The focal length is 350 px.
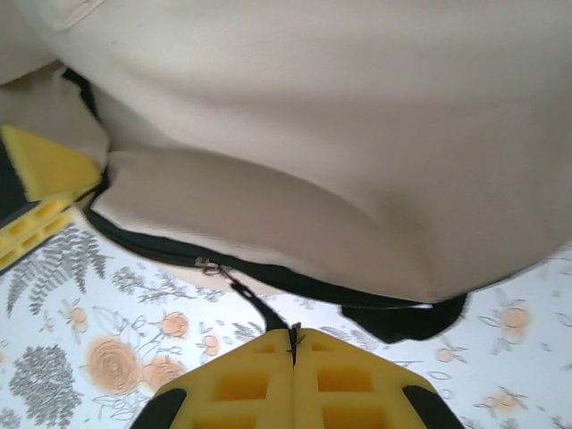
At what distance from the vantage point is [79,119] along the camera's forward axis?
18.9 centimetres

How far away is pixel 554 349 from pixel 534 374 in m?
0.017

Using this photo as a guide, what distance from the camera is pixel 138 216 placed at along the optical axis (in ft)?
0.467

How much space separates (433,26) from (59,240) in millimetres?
255

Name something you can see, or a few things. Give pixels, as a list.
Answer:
- metal slider [210,265]

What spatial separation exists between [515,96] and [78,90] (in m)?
0.223

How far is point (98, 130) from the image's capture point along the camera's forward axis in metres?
0.185

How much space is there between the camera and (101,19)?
158 mm

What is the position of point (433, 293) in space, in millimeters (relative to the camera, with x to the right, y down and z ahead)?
(63, 34, 150)

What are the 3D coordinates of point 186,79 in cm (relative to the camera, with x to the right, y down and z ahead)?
(-4.5, -6.0, 15.4)

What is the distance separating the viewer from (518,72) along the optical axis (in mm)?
139

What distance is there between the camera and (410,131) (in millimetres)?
151

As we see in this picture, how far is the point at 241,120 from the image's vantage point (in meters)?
0.157

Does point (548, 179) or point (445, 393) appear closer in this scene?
point (548, 179)

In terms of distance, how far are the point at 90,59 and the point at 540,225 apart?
222 mm

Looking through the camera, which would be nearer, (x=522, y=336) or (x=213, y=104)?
(x=213, y=104)

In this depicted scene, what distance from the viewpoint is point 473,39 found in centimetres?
13.6

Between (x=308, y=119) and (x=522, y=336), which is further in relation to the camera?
(x=522, y=336)
